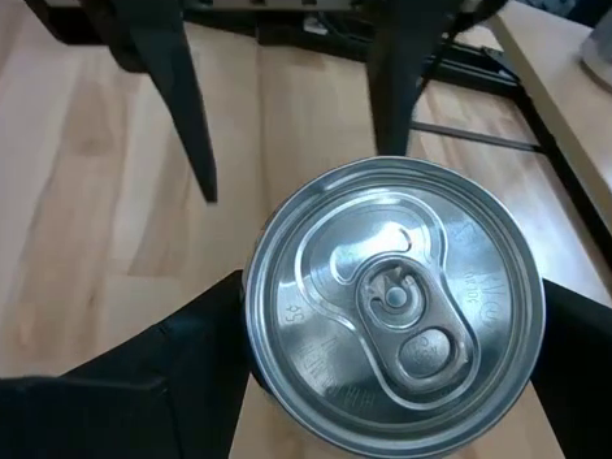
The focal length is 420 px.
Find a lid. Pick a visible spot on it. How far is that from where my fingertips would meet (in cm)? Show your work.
Where the fingertips would meet: pixel (396, 291), depth ≈ 10.9 cm
Lid: pixel (394, 290), depth ≈ 7.5 cm
Forward = object depth - fingertip depth = 7.5 - 10.9 = -3.4 cm
Right of the fingertips ≈ -0.4 cm
Down from the fingertips ≈ -0.6 cm
Distance = sqrt(forward^2 + right^2 + down^2) = sqrt((-3.4)^2 + (-0.4)^2 + (-0.6)^2) = 3.5 cm
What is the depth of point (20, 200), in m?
0.250
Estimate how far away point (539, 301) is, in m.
0.078
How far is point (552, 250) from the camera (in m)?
0.410
